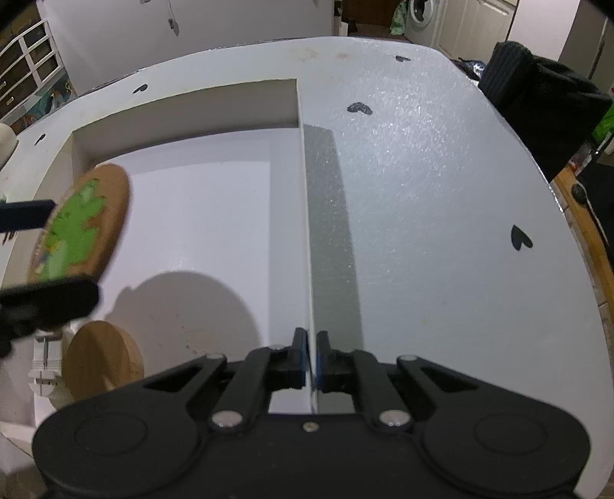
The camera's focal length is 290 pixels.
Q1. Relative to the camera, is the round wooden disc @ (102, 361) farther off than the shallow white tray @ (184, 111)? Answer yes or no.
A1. No.

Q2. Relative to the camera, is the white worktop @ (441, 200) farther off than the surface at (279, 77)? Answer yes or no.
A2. No.

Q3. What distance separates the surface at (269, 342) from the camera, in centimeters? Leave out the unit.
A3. 17.1

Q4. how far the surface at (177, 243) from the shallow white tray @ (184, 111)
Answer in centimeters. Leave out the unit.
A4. 14.4

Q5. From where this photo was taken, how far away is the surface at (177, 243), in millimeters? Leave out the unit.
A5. 202

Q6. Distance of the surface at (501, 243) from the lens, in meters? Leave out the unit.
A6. 0.203

